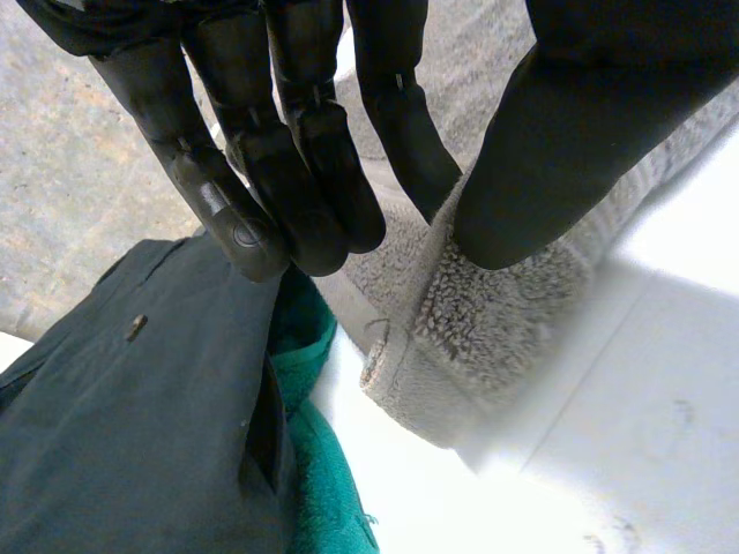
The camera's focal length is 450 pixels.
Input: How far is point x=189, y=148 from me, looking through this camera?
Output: 115 mm
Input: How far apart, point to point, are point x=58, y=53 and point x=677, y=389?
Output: 608 mm
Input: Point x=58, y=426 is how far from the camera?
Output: 217 mm
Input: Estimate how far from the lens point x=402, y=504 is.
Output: 167 mm
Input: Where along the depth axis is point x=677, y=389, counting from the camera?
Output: 123 mm
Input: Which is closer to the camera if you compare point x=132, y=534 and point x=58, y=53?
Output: point x=132, y=534
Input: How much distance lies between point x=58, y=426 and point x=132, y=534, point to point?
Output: 92 mm
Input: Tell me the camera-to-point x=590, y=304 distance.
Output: 149 mm
